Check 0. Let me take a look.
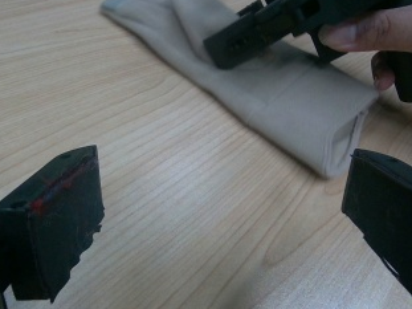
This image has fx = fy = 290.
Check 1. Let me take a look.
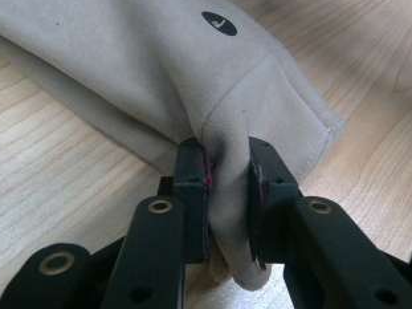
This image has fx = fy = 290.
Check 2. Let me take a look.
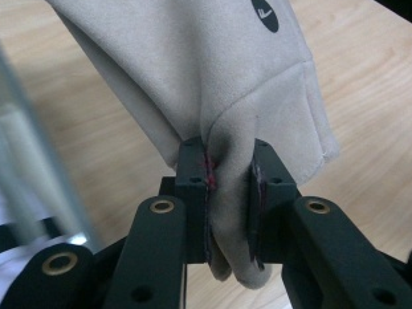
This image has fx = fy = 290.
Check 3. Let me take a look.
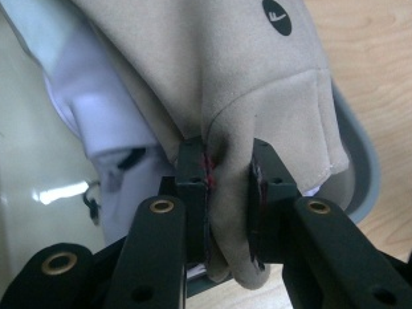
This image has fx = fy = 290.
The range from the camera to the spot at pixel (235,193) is 9.1cm.
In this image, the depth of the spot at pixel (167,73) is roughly 10.3cm.
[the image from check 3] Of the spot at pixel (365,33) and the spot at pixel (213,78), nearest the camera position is the spot at pixel (213,78).
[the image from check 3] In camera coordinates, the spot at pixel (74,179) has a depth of 18.9cm.
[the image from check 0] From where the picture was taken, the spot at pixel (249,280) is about 12.5cm away.
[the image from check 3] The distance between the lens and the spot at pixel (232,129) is 9.4cm.
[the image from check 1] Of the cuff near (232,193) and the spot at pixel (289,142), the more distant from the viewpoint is the spot at pixel (289,142).
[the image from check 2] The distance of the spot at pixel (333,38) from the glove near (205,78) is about 38.4cm.
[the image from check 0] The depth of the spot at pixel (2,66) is 18.7cm.
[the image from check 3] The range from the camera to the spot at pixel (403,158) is 26.6cm.
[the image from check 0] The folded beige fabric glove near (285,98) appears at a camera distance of 18.9cm.
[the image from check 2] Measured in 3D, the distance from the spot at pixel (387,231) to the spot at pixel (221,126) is 23.8cm.
